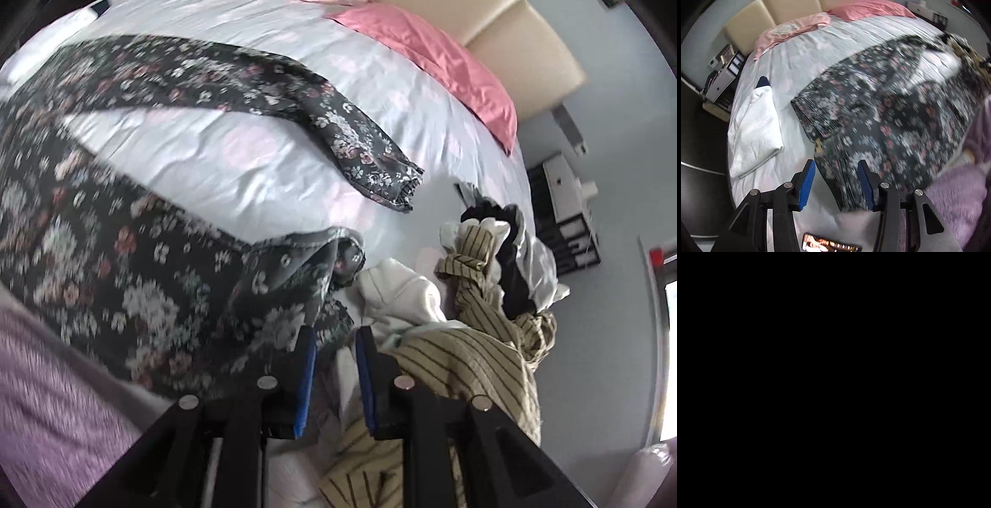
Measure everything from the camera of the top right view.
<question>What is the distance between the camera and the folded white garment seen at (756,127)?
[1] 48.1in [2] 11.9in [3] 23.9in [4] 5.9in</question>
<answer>2</answer>
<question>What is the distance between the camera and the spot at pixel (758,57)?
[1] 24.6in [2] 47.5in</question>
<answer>1</answer>
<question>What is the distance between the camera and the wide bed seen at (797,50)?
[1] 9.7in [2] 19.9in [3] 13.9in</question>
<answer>2</answer>
